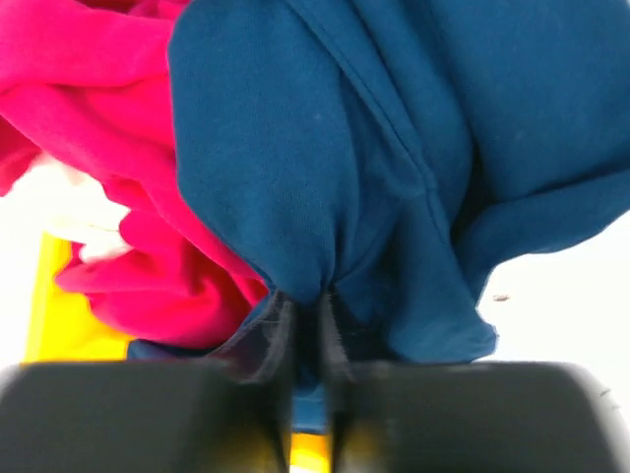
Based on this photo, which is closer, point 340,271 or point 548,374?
point 548,374

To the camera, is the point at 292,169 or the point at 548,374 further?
the point at 292,169

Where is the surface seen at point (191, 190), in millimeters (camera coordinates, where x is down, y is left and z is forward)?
(-13, 35, 111)

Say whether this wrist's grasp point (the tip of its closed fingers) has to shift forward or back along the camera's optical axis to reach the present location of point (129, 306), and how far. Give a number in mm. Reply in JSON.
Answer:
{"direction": "forward", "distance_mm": 45}

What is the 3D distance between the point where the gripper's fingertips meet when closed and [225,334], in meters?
0.061

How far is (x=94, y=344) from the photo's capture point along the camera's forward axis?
271mm

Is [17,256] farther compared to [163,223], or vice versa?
[17,256]

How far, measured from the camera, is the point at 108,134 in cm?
11.9

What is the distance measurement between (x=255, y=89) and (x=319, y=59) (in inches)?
0.77

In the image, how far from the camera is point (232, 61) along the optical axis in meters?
0.104

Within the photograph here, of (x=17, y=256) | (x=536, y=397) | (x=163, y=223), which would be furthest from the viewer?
(x=17, y=256)

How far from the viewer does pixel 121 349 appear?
0.920 ft

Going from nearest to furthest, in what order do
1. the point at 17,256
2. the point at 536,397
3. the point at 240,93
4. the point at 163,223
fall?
the point at 536,397 → the point at 240,93 → the point at 163,223 → the point at 17,256

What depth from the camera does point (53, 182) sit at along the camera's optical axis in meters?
0.177

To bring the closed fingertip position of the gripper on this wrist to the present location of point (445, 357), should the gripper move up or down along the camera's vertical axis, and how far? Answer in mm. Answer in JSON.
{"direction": "down", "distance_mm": 25}

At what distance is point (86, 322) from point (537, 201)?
0.279 meters

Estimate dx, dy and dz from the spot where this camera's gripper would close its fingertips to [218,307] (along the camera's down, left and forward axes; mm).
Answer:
(12, 42, 29)

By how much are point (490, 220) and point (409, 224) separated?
2.6 cm

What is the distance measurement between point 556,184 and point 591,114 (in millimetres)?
21

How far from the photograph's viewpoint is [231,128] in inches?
4.19

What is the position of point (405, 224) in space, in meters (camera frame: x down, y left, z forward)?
(-0.004, -0.030, 0.124)

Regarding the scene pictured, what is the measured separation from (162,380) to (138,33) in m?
0.118

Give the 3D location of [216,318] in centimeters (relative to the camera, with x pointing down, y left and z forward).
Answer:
(3.8, 4.6, 18.0)

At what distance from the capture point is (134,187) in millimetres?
137

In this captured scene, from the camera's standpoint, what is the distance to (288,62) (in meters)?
0.105

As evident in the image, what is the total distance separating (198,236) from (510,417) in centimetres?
11.6

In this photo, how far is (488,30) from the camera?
0.336ft
